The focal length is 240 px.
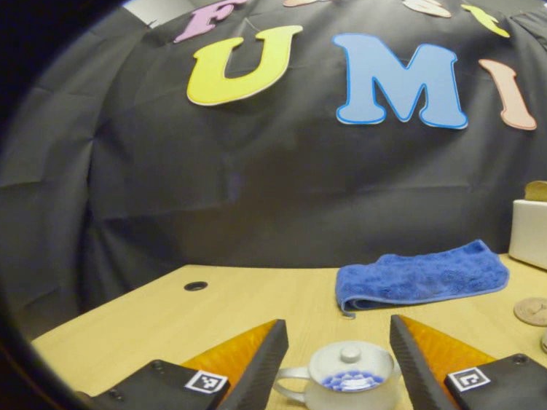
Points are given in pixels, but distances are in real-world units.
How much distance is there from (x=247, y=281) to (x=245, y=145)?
0.37 meters

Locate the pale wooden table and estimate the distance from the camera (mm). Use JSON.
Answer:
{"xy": [159, 319], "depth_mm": 351}

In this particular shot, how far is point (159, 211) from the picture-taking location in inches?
25.22

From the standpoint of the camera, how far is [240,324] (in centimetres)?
33.1

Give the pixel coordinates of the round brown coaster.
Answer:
(535,311)

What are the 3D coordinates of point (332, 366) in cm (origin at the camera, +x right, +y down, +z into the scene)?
(2.9, 11.7, 11.3)

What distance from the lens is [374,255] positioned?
1.708 feet

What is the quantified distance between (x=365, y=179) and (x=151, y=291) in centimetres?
60.9

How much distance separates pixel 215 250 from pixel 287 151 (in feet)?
1.14

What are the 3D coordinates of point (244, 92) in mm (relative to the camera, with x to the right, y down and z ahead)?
(-97, -330, 548)

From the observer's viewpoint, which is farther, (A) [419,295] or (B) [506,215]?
(B) [506,215]

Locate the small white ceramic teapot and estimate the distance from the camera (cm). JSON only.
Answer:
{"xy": [341, 394], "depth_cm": 9.5}

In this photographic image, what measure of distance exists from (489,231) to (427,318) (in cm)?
40.0

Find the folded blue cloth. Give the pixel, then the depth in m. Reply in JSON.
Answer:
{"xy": [421, 274], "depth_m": 0.343}

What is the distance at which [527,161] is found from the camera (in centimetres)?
35.4

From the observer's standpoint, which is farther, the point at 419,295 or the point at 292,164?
the point at 292,164

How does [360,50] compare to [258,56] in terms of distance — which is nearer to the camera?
[360,50]

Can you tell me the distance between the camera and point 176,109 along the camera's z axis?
597mm

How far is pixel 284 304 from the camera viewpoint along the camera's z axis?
39.0 centimetres

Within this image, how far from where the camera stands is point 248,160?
56.5cm

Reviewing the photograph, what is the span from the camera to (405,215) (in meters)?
0.49
